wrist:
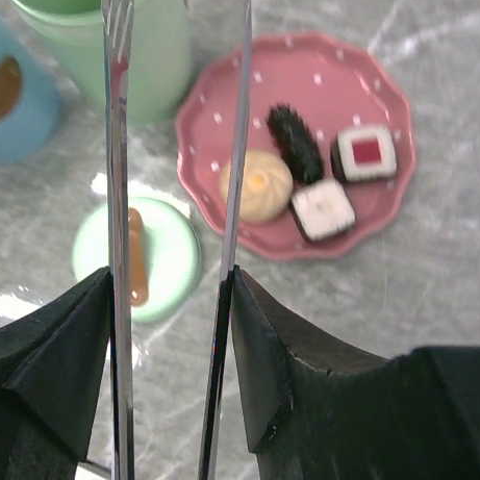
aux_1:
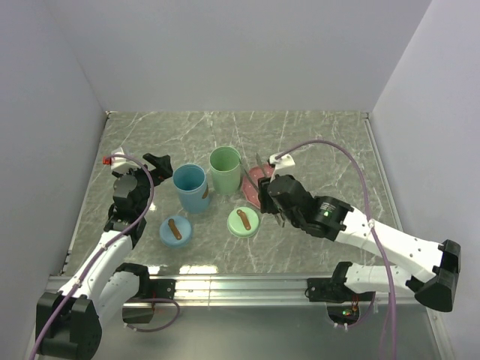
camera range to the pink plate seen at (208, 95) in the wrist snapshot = 361 millimetres
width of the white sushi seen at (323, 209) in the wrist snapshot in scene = 43 millimetres
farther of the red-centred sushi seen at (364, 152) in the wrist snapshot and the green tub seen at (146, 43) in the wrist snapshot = the red-centred sushi
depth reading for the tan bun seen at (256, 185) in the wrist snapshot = 315 millimetres
